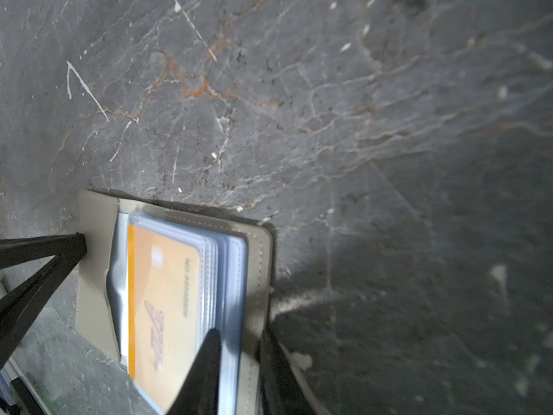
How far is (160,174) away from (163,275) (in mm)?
50

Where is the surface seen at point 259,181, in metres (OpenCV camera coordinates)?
(-0.007, -0.010, 0.093)

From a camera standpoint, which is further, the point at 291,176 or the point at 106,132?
the point at 106,132

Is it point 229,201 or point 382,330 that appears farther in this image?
point 229,201

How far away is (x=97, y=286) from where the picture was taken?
15.0cm

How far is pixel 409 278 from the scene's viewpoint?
0.247ft

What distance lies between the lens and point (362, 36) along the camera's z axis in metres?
0.074

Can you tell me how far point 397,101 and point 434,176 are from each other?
22 millimetres

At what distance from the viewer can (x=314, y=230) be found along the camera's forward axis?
0.280ft

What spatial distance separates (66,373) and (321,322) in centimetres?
26.9

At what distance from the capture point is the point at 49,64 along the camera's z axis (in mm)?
161

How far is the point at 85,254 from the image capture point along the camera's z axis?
0.515 ft

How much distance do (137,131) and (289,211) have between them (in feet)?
0.325

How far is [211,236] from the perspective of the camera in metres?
0.092

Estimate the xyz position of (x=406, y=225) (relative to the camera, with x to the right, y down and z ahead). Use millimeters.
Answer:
(37, 5, 74)

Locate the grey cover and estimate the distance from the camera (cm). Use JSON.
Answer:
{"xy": [95, 273], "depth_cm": 15.1}

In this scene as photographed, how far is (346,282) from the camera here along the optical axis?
0.270ft

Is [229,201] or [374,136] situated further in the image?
[229,201]

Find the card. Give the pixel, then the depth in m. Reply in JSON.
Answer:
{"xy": [167, 287], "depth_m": 0.100}
